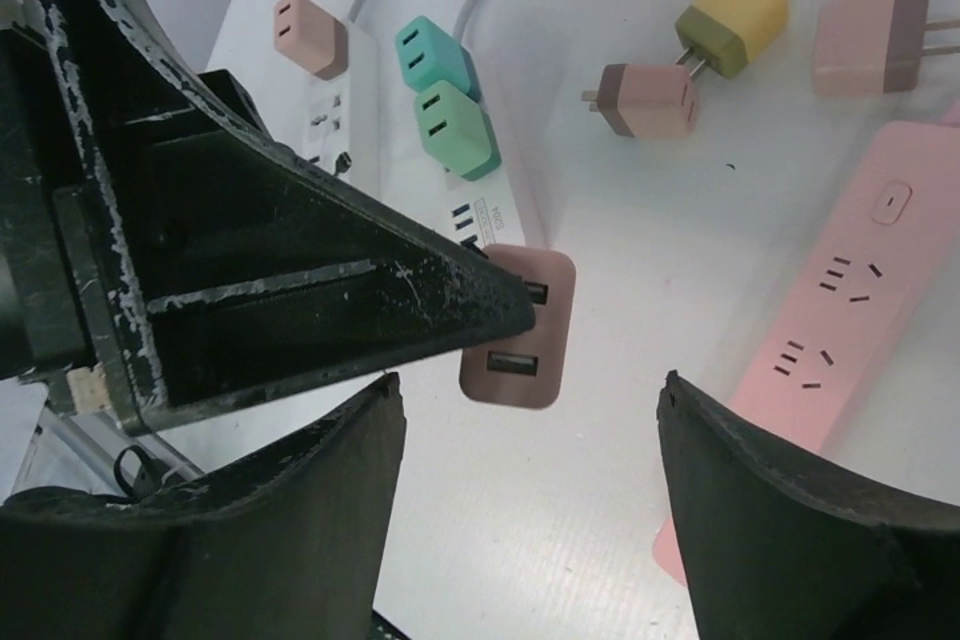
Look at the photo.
How should I move, left or right, to get my gripper in line with the pink power strip at (908, 203)?
Right.

aligned with the yellow plug within 0.041 m?
No.

Measured only along the gripper's pointing direction, how far away from the fingertips is the yellow plug?
Around 0.224 m.

Robot, how far forward along the approach axis is the pink power strip at (908, 203) from your fingertips?
Around 0.110 m.

